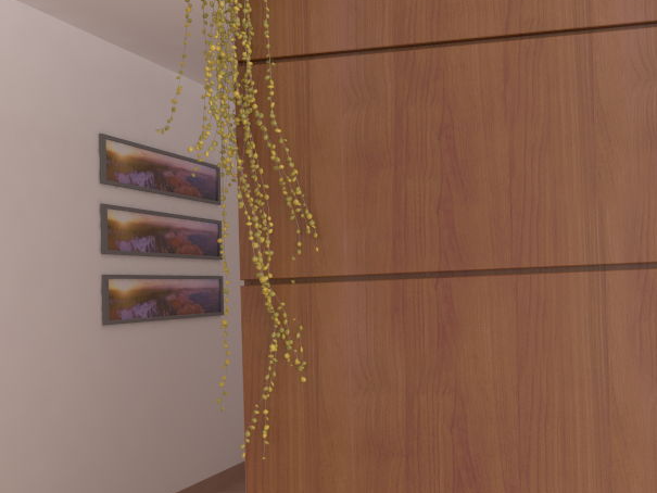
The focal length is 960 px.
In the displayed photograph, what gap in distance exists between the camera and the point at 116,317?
196 inches

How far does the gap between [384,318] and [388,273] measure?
0.26 feet

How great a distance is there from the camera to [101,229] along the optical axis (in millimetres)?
4870

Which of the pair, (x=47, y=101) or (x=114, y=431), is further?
(x=114, y=431)

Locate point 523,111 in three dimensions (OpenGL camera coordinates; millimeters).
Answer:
(331, 229, -1608)

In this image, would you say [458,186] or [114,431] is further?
[114,431]

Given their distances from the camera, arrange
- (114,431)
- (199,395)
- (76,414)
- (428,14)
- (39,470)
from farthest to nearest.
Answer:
(199,395) → (114,431) → (76,414) → (39,470) → (428,14)

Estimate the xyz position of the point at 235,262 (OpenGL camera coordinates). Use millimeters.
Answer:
(-609, -103, -6427)

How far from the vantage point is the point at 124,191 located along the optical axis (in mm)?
5108

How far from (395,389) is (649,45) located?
2.37 feet

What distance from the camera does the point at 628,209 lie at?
155 cm

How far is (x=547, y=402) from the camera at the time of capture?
158 cm

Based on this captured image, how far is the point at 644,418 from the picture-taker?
153 centimetres

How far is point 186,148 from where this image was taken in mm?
5813

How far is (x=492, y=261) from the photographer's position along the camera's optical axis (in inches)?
63.7

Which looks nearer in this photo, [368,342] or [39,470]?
[368,342]

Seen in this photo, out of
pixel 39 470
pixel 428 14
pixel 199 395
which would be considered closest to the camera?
pixel 428 14

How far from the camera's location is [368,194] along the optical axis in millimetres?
1687

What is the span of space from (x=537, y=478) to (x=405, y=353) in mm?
302

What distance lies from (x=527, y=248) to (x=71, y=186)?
342cm

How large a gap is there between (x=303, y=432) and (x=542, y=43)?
2.59 ft

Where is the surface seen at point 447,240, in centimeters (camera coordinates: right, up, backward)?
(20, 1, -164)

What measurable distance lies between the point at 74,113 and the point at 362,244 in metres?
3.32
